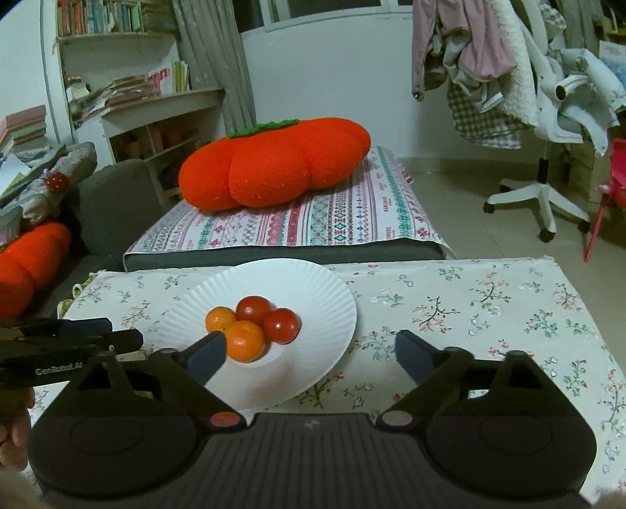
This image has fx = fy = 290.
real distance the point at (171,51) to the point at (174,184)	1.00 m
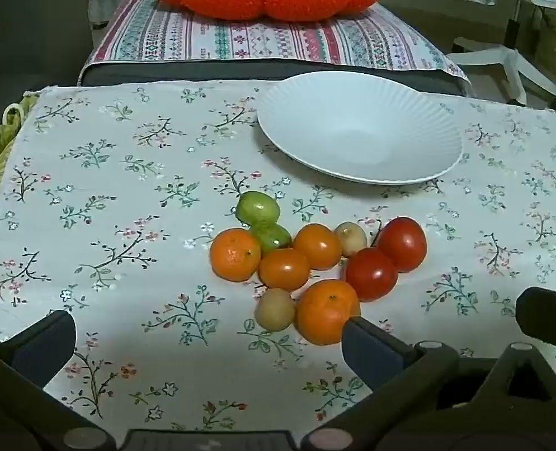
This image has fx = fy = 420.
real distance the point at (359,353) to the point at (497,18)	2.32 m
